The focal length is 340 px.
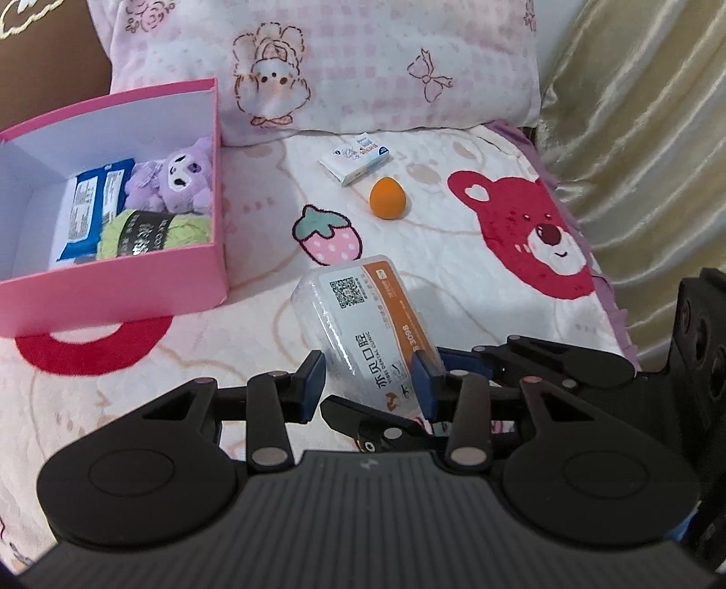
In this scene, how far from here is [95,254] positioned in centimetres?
25.1

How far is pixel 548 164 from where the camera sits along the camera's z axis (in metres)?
0.801

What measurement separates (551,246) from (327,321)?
376 mm

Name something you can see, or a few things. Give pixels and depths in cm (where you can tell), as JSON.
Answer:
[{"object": "tissue pack", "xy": [356, 155], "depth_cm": 37.9}, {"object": "curtain", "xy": [645, 136]}, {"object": "orange egg-shaped sponge", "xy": [388, 198], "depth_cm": 35.3}, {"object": "open pink box", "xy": [218, 191]}, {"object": "purple plush", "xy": [180, 176], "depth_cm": 29.2}, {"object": "pillow", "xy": [364, 67], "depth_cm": 36.5}]

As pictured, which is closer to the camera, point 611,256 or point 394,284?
point 394,284

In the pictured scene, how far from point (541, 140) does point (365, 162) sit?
2.238 feet

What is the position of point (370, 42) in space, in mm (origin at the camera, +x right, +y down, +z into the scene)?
(5, -295, 349)

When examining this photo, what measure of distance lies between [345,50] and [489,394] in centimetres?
41.2

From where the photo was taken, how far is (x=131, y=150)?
30.0 cm

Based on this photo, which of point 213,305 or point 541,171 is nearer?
point 213,305

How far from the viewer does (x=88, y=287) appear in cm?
18.4

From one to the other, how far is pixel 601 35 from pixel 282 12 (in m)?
0.744

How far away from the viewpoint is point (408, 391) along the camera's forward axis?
0.154m

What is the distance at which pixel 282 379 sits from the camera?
103 millimetres

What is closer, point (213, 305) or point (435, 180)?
point (213, 305)

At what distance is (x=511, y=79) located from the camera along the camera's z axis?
427 millimetres

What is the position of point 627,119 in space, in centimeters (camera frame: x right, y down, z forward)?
(61.8, -37.7, 55.3)

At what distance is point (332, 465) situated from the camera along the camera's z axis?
5.8cm
